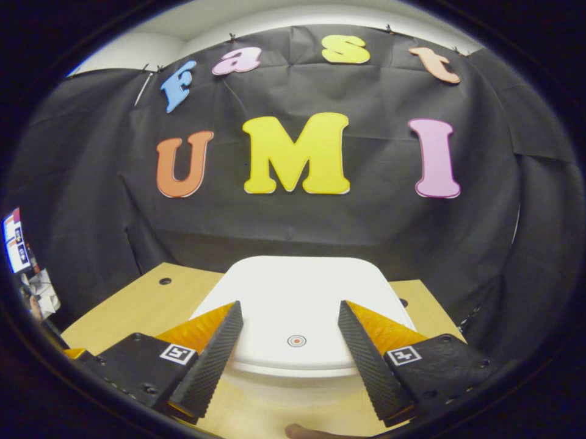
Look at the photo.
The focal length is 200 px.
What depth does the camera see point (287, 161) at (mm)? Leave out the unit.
601

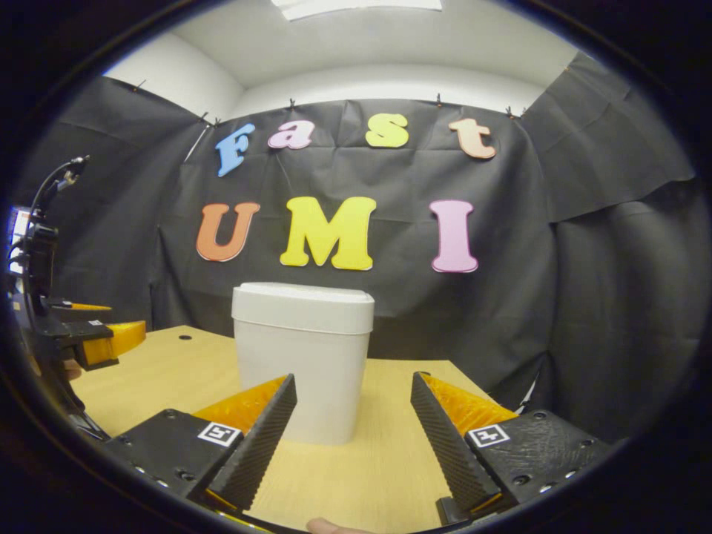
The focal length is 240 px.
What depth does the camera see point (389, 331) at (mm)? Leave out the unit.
806

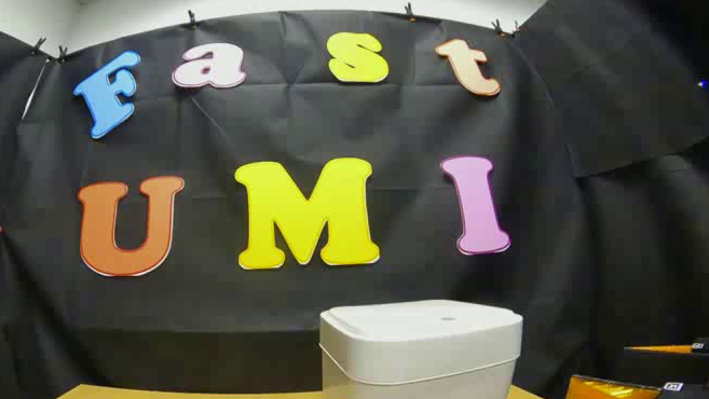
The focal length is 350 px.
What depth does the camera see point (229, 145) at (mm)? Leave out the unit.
802

